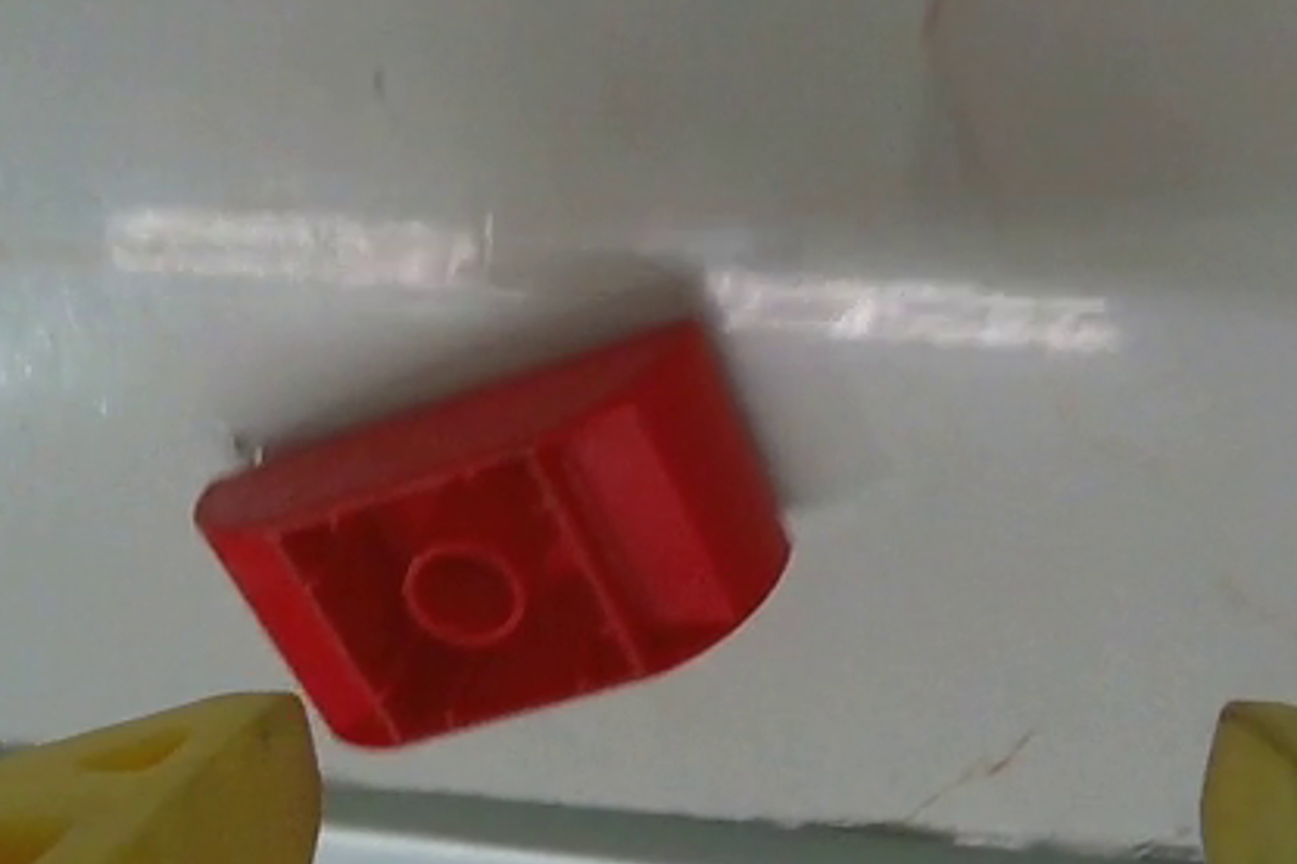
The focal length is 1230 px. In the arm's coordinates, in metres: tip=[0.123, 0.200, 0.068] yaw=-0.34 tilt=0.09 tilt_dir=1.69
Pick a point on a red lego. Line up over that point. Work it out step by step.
Red lego: at (544, 538)
Going straight down, the gripper lands at: (782, 427)
Offset right in the image ≈ -0.024 m
Offset up in the image ≈ -0.003 m
Image right, in the arm's axes = (cos(yaw), sin(yaw)) = (cos(-0.34), sin(-0.34)) = (0.943, -0.333)
Image up, in the arm's axes = (-sin(yaw), cos(yaw)) = (0.333, 0.943)
Move = offset right × image right + offset up × image up = -0.024 × (0.943, -0.333) + (-0.003) × (0.333, 0.943) = (-0.024, 0.005) m
Target = tip + move = (0.123, 0.200) + (-0.024, 0.005) = (0.099, 0.205) m
Length of the move = √((-0.024)² + 0.005²) = 0.025 m
Lined up to begin with (within 0.02 m)? 0.025 ≥ 0.02, so no
